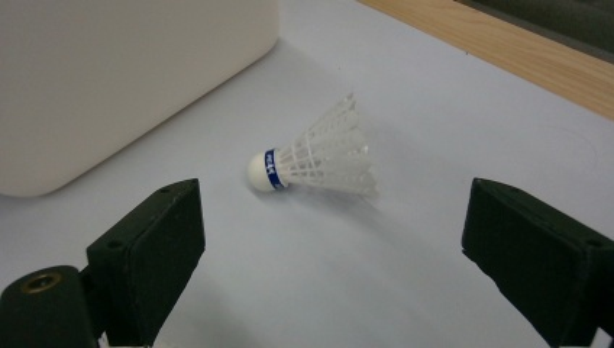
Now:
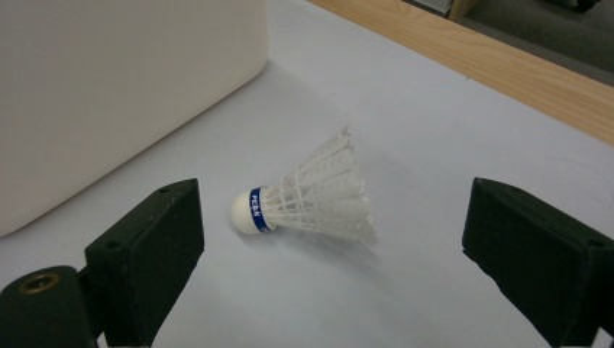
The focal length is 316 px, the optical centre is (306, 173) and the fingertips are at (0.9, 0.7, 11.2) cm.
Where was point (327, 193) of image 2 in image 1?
[335, 149]
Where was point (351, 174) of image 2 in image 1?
[356, 131]
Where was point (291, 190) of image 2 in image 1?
[302, 149]
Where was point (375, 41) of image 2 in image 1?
[380, 19]
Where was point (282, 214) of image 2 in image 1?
[294, 171]
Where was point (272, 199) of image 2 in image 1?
[285, 158]
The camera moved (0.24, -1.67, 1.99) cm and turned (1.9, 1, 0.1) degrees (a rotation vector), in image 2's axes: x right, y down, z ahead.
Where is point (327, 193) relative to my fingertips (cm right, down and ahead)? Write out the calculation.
Same point in image 1: (335, 149)
Lens distortion: small
Corrected for the turn = (335, 149) rotated by (-1.9, -1, -0.1) degrees = (329, 159)
Shift in y = 159 - 193 = -34 px
Pixels from centre = 159 - 173 = -14 px
Depth = (focal length × move down - pixels from centre × move ahead) / shift = (316 × (-1.67) - (-14) × 1.99) / (-34) = (-527.72 - (-27.86)) / (-34) = -499.86 / (-34) = 14.7 cm
Right of the camera = (x - centre x) × depth / focal length = (327 - 306) × 14.7 / 316 = 1.0 cm
Down from the camera = (y - centre y) × depth / focal length = (193 - 173) × 14.7 / 316 = 0.9 cm
Offset = (right, down, depth) - fingertips = (1.0, 0.9, 14.7) - (0.9, 0.7, 11.2) = (0.1, 0.2, 3.5) cm
Between the fingers? no
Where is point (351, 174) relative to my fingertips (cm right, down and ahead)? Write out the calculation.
Same point in image 1: (356, 131)
Lens distortion: small
Corrected for the turn = (356, 131) rotated by (-1.9, -1, -0.1) degrees = (350, 142)
Shift in y = 142 - 174 = -32 px
Pixels from centre = 142 - 173 = -31 px
Depth = (focal length × move down - pixels from centre × move ahead) / shift = (316 × (-1.67) - (-31) × 1.99) / (-32) = (-527.72 - (-61.69)) / (-32) = -466.03 / (-32) = 14.6 cm
Right of the camera = (x - centre x) × depth / focal length = (351 - 306) × 14.6 / 316 = 2.1 cm
Down from the camera = (y - centre y) × depth / focal length = (174 - 173) × 14.6 / 316 = 0.0 cm
Offset = (right, down, depth) - fingertips = (2.1, 0.0, 14.6) - (0.9, 0.7, 11.2) = (1.2, -0.7, 3.4) cm
Between the fingers? no
